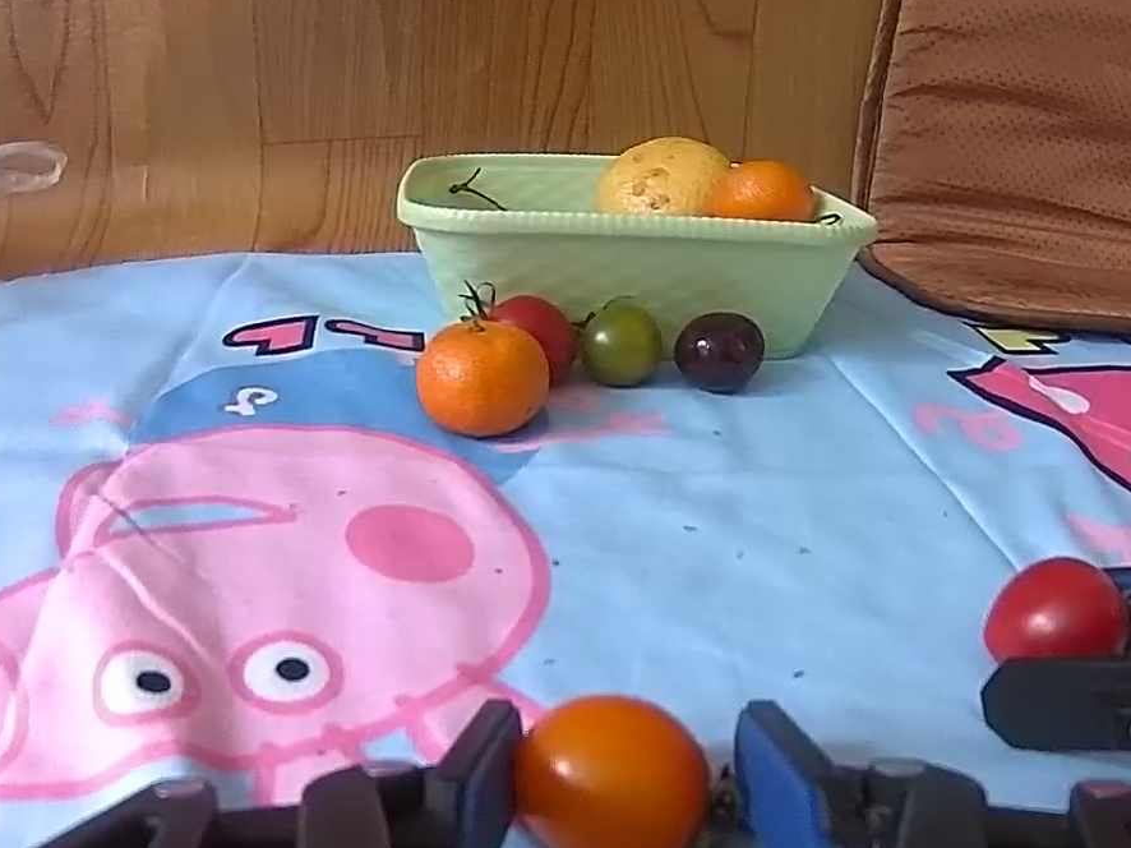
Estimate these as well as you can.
For someone standing opposite the camera and facing it, is the tangerine at (481, 378) to their left or right of the yellow fruit at (666, 176)? Return JSON. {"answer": "right"}
To move the view from the yellow fruit at (666, 176) over to the tangerine at (481, 378), should the frame pan right or left? Return JSON. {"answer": "left"}
Suppose we store range-from-camera for the orange tomato at (609, 775) and the tangerine at (481, 378). Which gets the minimum of the two ranges, the tangerine at (481, 378) or the orange tomato at (609, 775)? Return JSON. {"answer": "the orange tomato"}
